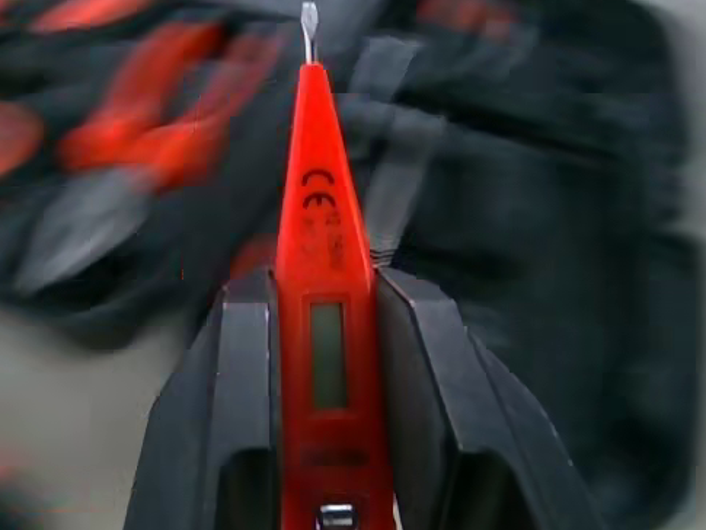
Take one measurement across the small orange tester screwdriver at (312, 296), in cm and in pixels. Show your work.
Real size: about 1.5 cm
Edge pixels: (277, 297), (375, 295)
Size in the image = sqrt((375 - 277)^2 + (297 - 295)^2) = 98 px
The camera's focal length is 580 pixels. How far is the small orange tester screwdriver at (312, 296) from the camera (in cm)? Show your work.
Distance = focal length * real size / size in the image = 580 * 1.5 / 98 = 8.9 cm
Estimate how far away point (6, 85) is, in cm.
23.0
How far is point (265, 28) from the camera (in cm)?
25.5
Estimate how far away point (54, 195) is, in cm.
19.9
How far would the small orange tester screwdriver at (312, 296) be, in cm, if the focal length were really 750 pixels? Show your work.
Distance = focal length * real size / size in the image = 750 * 1.5 / 98 = 11.5 cm
